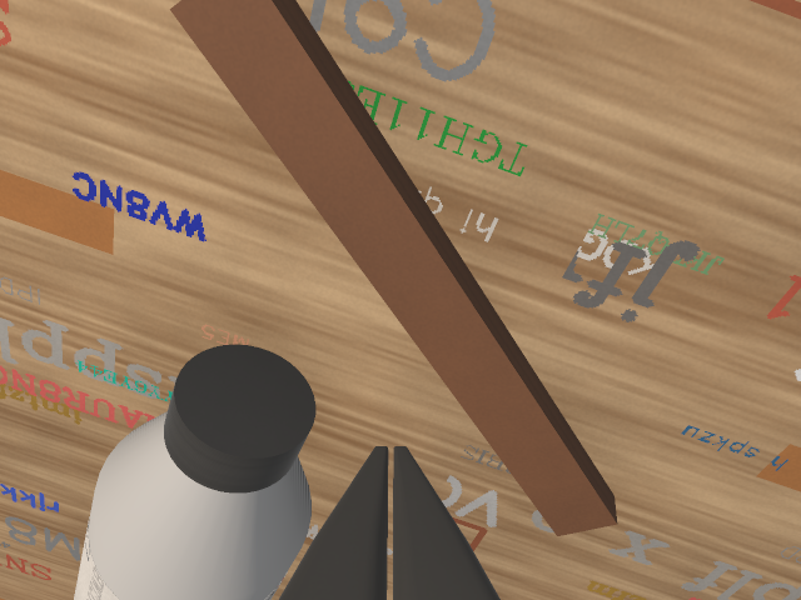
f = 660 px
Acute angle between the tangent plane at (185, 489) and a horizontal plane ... 31°
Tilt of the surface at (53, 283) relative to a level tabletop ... 0°
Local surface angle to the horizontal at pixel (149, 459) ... 63°
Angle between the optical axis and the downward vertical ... 38°
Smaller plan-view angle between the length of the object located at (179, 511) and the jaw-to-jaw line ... 68°
